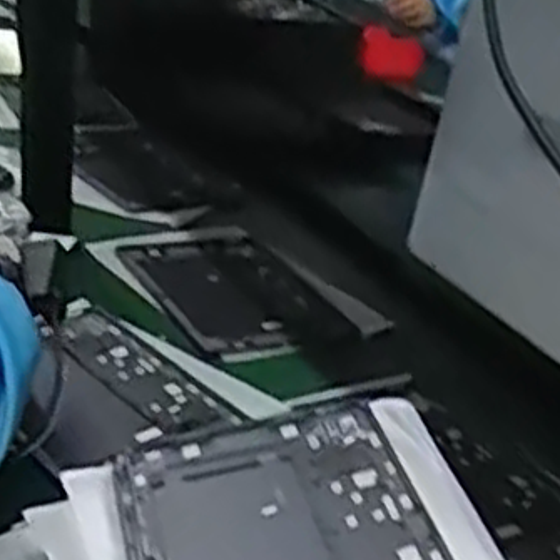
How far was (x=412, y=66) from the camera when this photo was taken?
223.4 cm

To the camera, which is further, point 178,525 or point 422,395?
point 422,395

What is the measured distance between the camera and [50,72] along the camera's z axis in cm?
117.7

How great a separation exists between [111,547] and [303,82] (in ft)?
4.21

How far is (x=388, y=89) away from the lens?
194.1cm

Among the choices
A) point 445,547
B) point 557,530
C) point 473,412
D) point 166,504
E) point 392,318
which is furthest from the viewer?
point 392,318

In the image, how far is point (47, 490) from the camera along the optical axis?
732 mm

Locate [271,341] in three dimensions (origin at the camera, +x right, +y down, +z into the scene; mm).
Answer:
(-8, 57, 1046)

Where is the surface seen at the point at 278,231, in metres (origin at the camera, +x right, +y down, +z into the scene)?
(-0.002, -0.058, 1.374)

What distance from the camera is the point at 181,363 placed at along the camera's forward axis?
3.292 ft

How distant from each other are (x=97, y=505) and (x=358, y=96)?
1.31 metres

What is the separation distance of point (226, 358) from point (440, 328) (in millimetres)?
227

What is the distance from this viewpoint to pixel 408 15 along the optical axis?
2207 millimetres

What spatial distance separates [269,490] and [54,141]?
594mm

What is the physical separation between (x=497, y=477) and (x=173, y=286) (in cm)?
42.8

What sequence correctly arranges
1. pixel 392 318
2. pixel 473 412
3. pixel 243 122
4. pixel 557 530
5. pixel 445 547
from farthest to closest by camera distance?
pixel 243 122, pixel 392 318, pixel 473 412, pixel 557 530, pixel 445 547

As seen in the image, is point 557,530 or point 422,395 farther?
point 422,395

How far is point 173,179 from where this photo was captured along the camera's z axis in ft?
5.06

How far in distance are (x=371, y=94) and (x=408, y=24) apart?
1.166 feet

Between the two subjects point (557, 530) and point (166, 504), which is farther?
point (557, 530)

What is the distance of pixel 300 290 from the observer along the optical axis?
1169mm

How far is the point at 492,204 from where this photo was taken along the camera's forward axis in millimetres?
994

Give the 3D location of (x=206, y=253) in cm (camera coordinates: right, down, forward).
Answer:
(-7.9, -2.8, 123.5)
